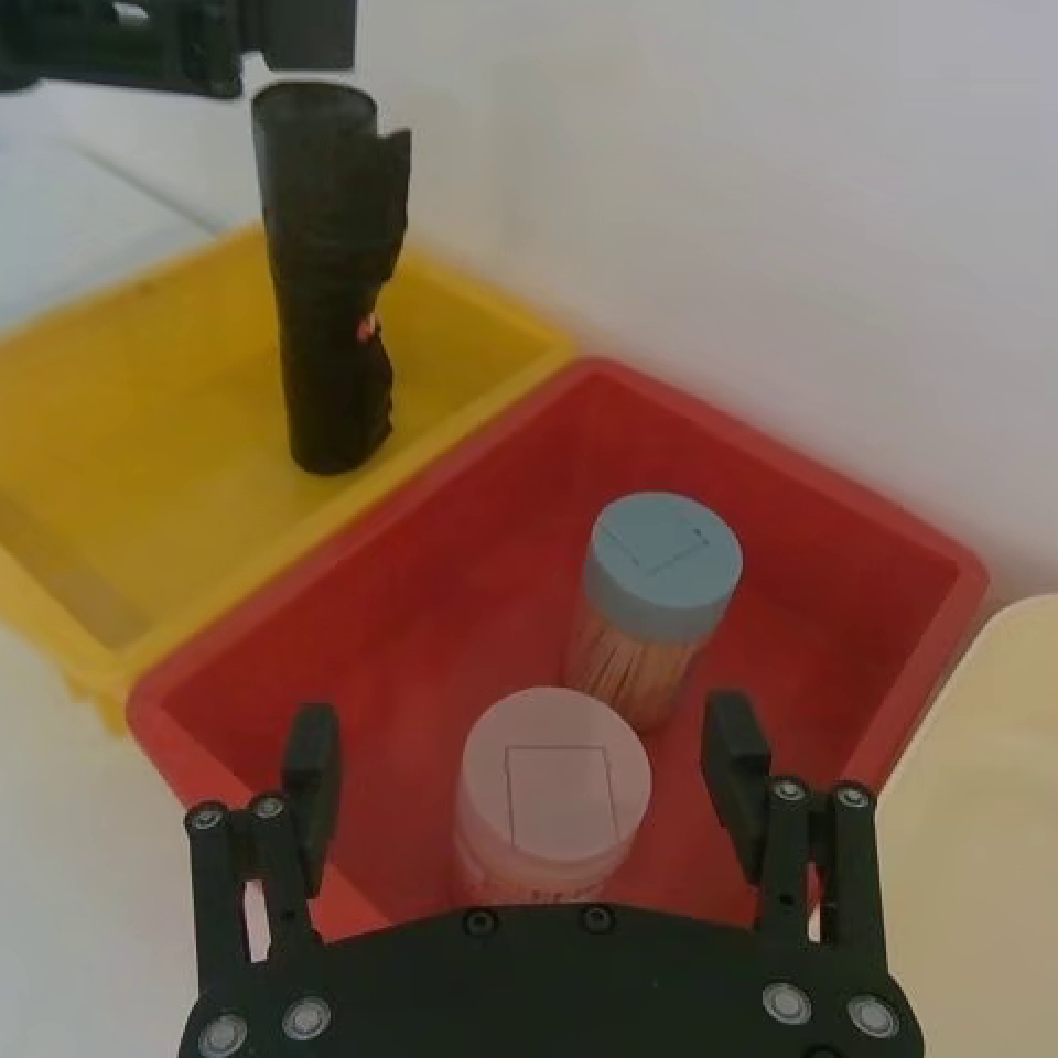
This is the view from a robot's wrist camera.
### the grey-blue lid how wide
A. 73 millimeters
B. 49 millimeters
B

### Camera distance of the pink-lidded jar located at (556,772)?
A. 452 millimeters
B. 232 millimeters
B

